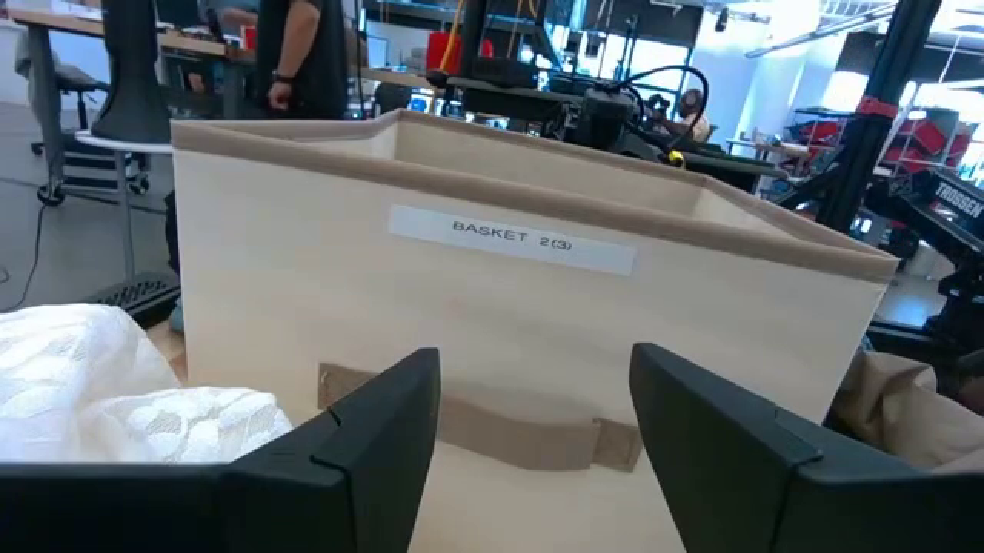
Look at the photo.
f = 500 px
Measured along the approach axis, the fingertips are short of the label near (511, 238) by 10 centimeters.
